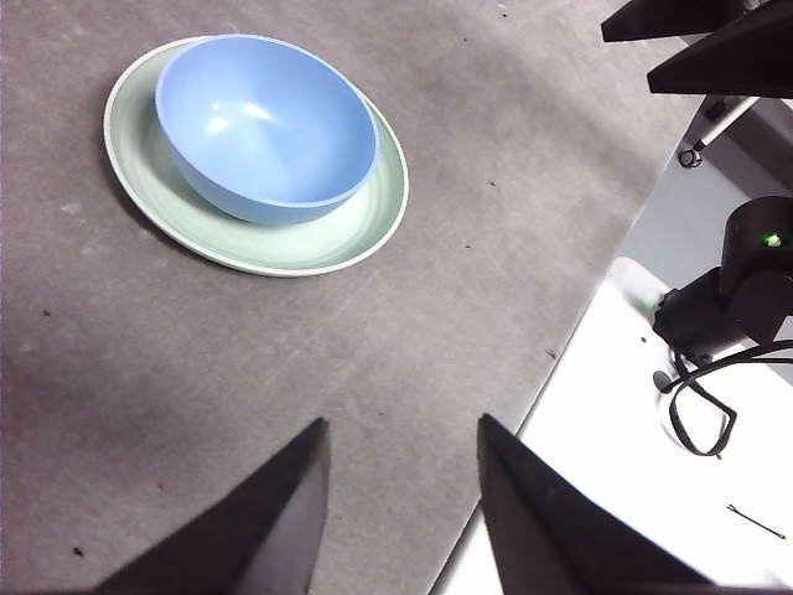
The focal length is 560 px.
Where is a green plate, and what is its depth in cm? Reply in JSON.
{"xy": [337, 241], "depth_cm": 39.5}
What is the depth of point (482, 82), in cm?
56.2
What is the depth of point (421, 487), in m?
0.340
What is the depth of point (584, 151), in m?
0.578
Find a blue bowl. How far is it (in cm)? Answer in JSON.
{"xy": [270, 133], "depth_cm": 40.9}
